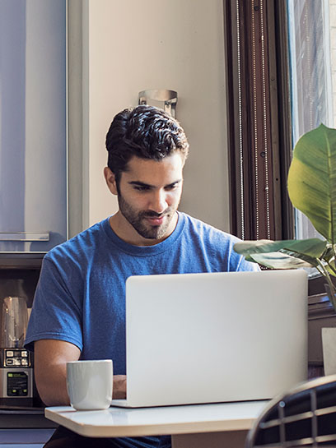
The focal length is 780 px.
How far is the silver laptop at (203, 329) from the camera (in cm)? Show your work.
Opposite edges: (125, 338), (308, 338)
Physical size: about 28.9 cm
Size in the image = 308 - 125 = 183 px
Depth = focal length * physical size / size in the image = 780 * 28.9 / 183 = 123.2 cm
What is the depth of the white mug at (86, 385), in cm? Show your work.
Opposite edges: (90, 360), (90, 410)
Physical size: about 8.0 cm
Size in the image = 410 - 360 = 50 px
Depth = focal length * physical size / size in the image = 780 * 8.0 / 50 = 124.8 cm
